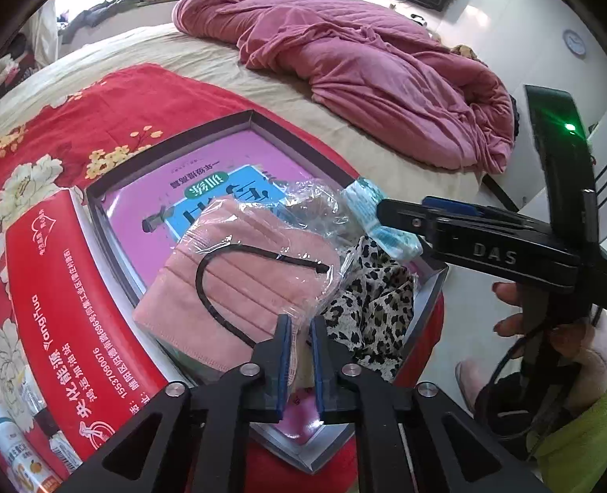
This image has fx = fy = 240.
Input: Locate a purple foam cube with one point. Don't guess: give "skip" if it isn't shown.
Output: skip
Input: Need the closer of the spot at 327,338 and the spot at 388,142 to the camera.
Output: The spot at 327,338.
Input: Is the pink face mask @ 228,288 more than 2.1 inches from where the picture was taken? Don't guess: give "skip" if it isn't shown.
Output: Yes.
Input: Find a crumpled pink quilt and give the pixel. Don't guess: give "skip" if it isn't shown.
Output: 367,67
Input: What's the depth of the shallow dark-rimmed box @ 170,145 in this frame? No need to be exact. Write numbers in words. Don't guess: give "skip" if it isn't shown.
Output: Nine inches.
